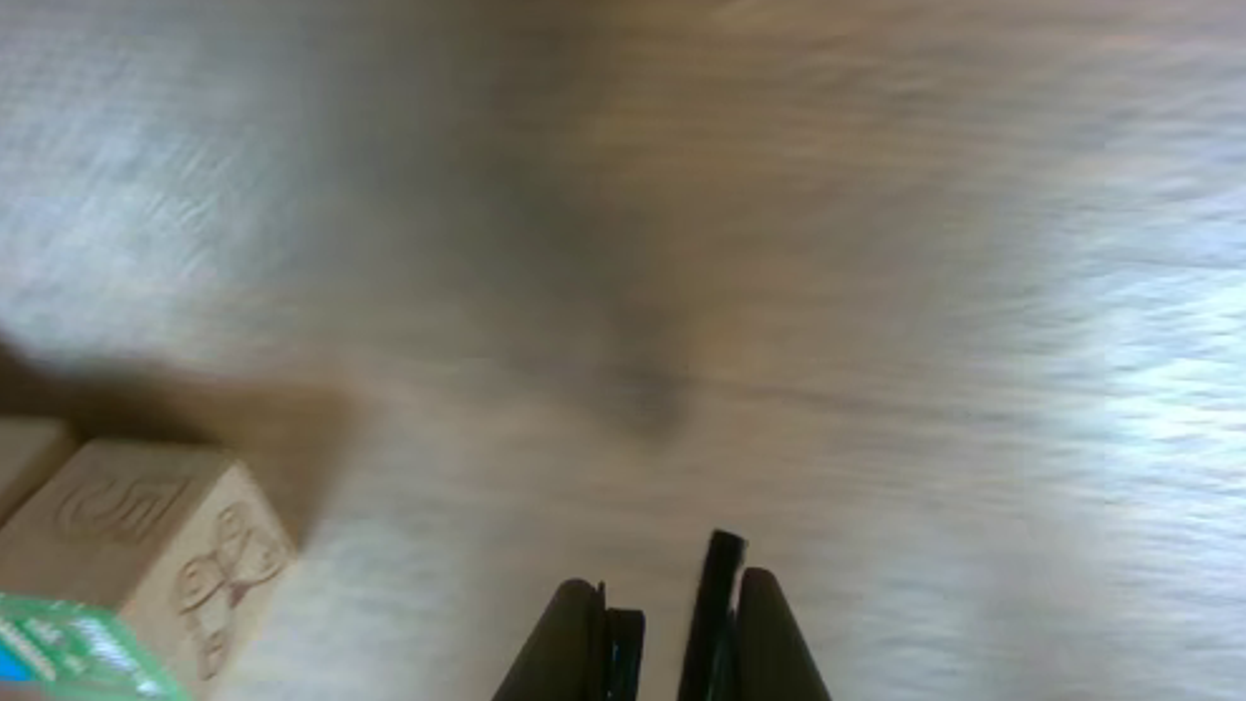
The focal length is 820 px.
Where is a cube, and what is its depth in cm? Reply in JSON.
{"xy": [119, 583], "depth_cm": 11.6}
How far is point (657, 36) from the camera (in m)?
0.077
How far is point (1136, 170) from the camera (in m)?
0.075
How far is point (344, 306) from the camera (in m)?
0.107
